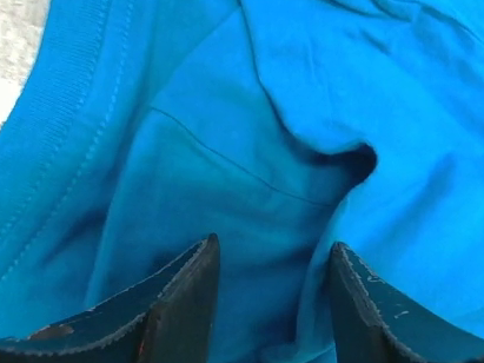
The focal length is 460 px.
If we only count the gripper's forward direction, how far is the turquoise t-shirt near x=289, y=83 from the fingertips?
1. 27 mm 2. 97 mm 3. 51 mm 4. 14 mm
3

